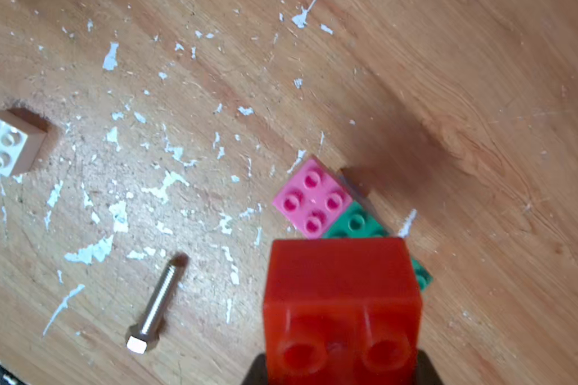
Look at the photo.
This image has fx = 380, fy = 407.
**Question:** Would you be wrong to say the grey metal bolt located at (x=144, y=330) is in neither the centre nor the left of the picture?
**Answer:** yes

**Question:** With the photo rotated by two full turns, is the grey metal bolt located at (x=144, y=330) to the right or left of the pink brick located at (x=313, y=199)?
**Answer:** left

